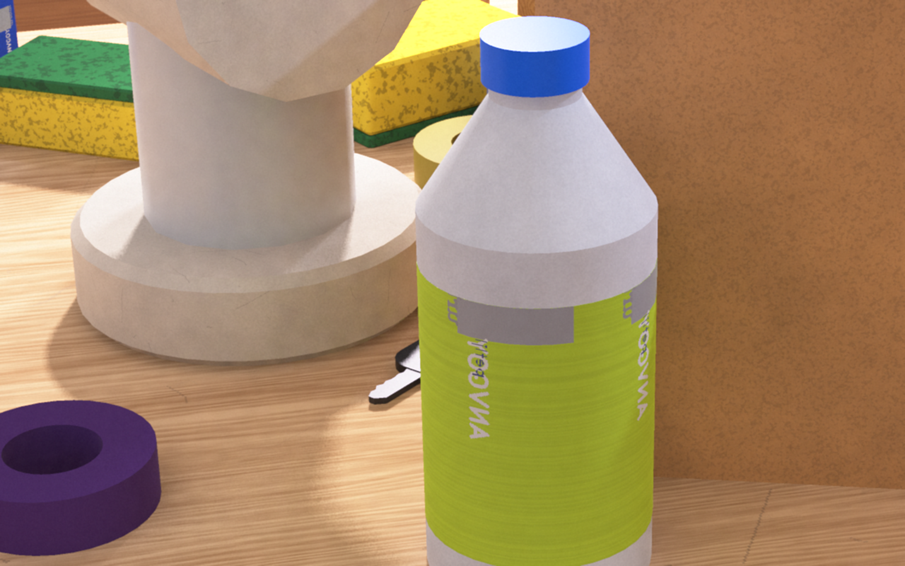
Determine whether the bottle at x=537, y=320 is located at a distance greater than 0.9 meters from the camera.
A: Yes
B: No
B: No

Determine whether the point at x=732, y=414 is located at a distance greater than 1.2 meters from the camera.
A: Yes
B: No
B: No

Determine whether the sponge at x=68, y=97 is located at a distance greater than 0.5 meters from the camera.
A: Yes
B: No
A: Yes

